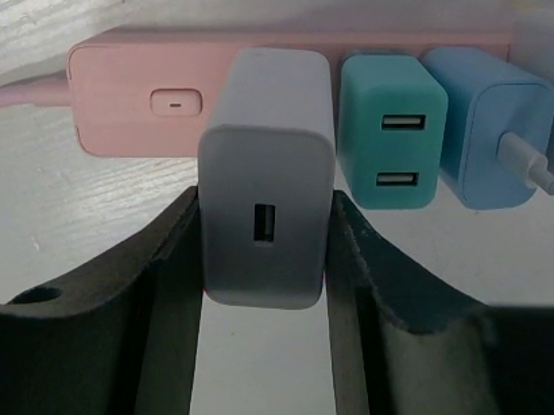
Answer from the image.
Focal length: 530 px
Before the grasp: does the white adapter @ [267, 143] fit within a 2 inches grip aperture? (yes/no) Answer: yes
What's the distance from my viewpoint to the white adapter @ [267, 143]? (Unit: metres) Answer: 0.120 metres
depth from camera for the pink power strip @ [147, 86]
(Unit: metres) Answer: 0.186 metres
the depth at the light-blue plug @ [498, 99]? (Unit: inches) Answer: 5.9 inches
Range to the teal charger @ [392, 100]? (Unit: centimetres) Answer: 14.7 centimetres
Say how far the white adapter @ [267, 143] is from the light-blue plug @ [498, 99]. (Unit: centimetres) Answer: 7.1 centimetres
